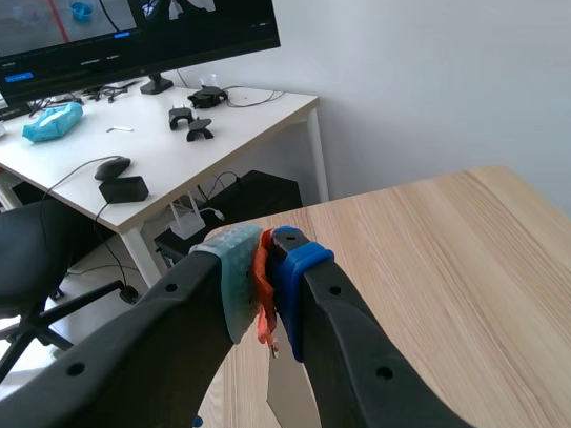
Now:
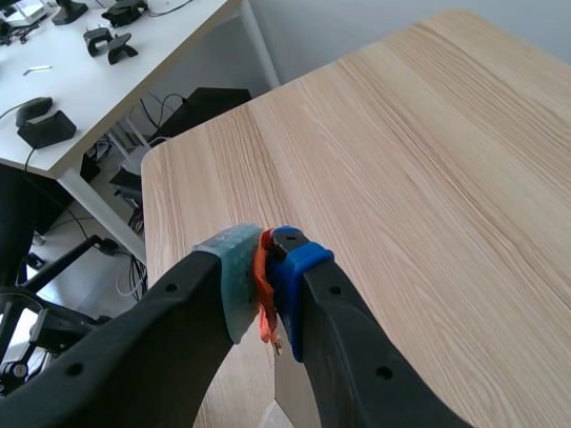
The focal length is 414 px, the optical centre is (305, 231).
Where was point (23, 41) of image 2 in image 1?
[111, 101]
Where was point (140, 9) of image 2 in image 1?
[220, 98]
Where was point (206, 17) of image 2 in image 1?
[279, 120]
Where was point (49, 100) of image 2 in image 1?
[128, 161]
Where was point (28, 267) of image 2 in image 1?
[49, 298]
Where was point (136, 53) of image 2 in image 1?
[211, 136]
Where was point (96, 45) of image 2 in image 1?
[177, 122]
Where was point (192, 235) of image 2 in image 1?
hidden
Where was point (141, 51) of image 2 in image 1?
[216, 135]
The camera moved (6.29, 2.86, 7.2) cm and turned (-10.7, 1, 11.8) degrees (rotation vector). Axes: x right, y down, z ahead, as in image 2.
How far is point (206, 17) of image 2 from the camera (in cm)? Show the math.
Same point in image 1: (279, 120)
Lens distortion: small
Without the rotation = (279, 120) rotated by (10.7, -1, -11.8) degrees = (238, 41)
Shift in x = 238 − 206 = 32 px
Pixels from centre = 238 − 305 = -67 px
Depth = (focal length × move right − pixels from centre × move ahead) / shift = (414 × 6.29 − (-67) × 7.2) / 32 = (2604.06 − (-482.4)) / 32 = 3086.46 / 32 = 96.5 cm
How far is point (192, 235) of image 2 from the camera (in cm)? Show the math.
Same point in image 1: hidden, so can't triangulate
Depth ≈ 54.0 cm
